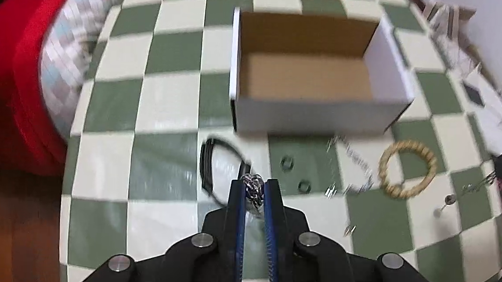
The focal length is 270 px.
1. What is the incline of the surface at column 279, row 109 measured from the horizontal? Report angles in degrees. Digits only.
90
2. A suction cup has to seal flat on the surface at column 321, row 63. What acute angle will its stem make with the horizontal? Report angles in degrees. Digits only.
87
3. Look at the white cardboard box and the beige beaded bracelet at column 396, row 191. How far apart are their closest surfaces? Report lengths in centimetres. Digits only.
1.8
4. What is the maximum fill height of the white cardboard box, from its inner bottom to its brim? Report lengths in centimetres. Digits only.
6.9
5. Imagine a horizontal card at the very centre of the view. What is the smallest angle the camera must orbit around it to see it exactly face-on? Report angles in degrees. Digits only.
23
